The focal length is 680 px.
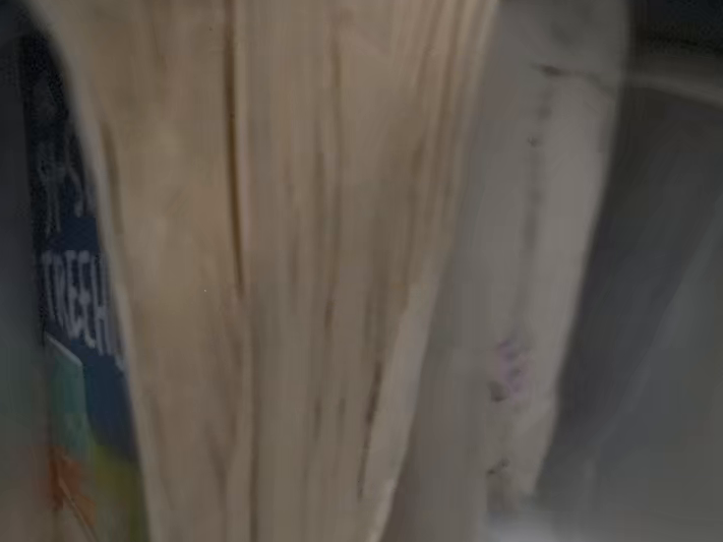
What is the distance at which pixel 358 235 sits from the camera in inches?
3.13

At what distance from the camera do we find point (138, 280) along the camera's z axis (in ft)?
0.224

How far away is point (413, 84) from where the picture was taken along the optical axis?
0.082 meters

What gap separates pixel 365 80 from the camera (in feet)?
0.257

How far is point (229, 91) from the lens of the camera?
0.070 m

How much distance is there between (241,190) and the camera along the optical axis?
0.072m

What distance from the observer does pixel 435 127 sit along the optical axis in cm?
8.4

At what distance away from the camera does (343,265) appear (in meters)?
0.079
